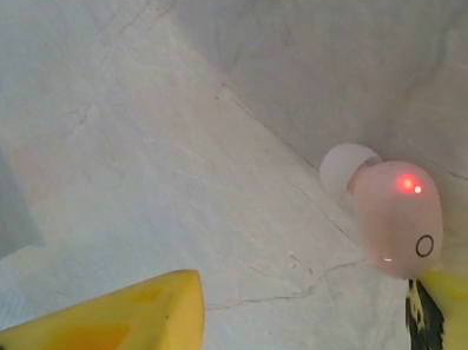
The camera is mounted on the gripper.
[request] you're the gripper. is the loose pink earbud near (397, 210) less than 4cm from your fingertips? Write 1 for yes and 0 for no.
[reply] 1
